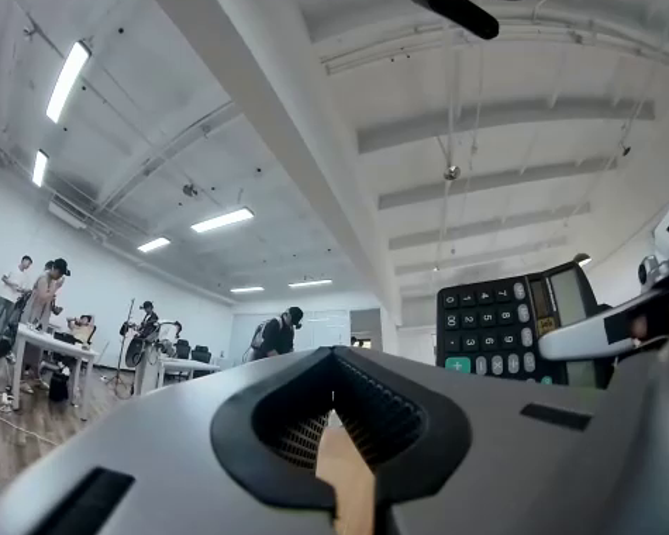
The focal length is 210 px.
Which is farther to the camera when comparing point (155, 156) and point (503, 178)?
point (503, 178)

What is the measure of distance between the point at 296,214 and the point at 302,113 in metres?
3.22

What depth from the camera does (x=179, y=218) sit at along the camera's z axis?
4132 mm

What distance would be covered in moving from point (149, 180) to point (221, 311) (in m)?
4.85

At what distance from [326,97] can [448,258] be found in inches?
215.75

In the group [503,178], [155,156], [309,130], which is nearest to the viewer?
[309,130]

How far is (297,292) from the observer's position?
6.95m

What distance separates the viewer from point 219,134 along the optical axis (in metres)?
2.38

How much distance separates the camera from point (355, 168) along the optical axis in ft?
7.99

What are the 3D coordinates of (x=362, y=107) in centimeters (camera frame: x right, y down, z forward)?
(35.9, -197.1, 220.1)

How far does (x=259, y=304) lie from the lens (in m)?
7.06

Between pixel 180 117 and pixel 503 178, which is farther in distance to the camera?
pixel 503 178

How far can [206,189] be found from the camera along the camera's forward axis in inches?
132.92

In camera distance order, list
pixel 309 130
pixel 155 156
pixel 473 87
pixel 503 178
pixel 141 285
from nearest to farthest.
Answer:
1. pixel 309 130
2. pixel 473 87
3. pixel 155 156
4. pixel 503 178
5. pixel 141 285

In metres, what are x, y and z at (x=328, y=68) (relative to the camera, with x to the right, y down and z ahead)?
(-0.050, -1.984, 1.602)

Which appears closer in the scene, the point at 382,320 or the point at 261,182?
the point at 261,182

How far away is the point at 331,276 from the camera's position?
6831 mm

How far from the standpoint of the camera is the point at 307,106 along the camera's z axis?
1153 mm

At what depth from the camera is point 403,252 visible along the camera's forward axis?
5.53 meters

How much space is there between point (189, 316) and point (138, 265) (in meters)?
2.15

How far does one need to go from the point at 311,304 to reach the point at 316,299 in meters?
0.22

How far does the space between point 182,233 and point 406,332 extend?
287.53 inches

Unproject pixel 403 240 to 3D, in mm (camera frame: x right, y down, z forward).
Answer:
(1724, -671, 5138)
